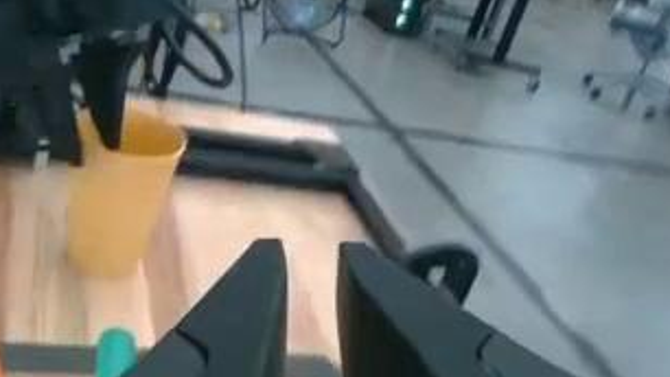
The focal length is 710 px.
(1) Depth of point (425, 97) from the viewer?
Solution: 4.14 metres
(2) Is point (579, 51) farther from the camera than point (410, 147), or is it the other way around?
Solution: point (579, 51)
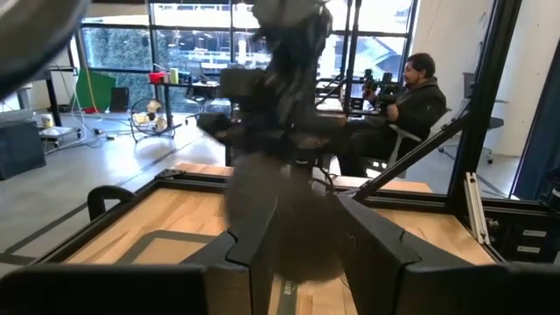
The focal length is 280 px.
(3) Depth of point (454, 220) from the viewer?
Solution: 0.63 metres
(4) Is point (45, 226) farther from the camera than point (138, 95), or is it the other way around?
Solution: point (138, 95)
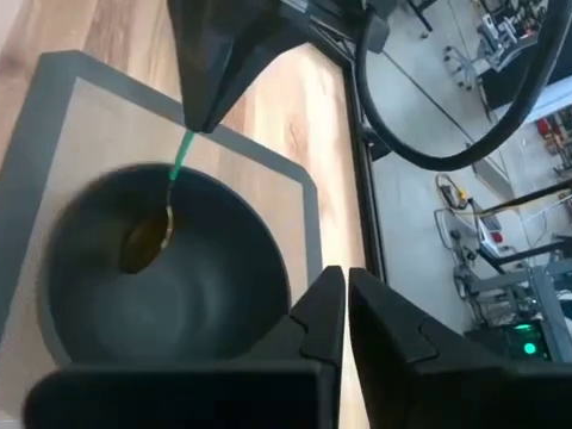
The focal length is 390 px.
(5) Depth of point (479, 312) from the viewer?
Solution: 2.81 metres
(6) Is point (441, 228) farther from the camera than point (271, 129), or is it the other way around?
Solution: point (441, 228)
